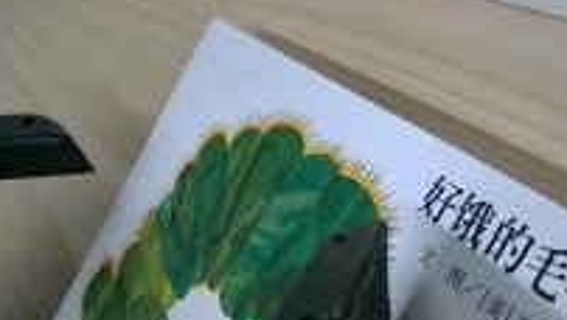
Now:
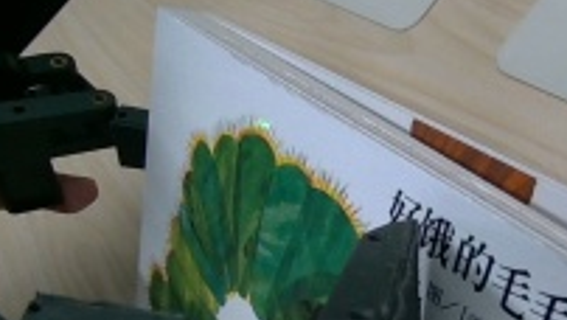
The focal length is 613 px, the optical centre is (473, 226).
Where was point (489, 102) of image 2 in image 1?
[363, 9]
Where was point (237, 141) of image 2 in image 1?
moved
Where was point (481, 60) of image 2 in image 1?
out of view
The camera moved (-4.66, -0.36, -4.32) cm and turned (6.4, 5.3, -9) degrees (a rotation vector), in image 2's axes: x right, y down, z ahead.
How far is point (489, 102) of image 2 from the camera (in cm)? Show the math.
Same point in image 1: (363, 9)
Lens distortion: small
Corrected for the turn = (363, 9) rotated by (-6.4, -5.3, 9) degrees = (338, 62)
Shift in x = 338 - 489 = -151 px
Pixels from centre = 338 - 473 = -135 px
Depth = (focal length · move right - pixels from centre · move ahead) / shift = (613 · (-4.66) - (-135) · (-4.32)) / (-151) = (-2856.58 - 583.2) / (-151) = -3439.78 / (-151) = 22.8 cm
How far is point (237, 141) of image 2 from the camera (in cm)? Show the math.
Same point in image 1: it moved, so can't triangulate
Depth by eye ≈ 17.6 cm
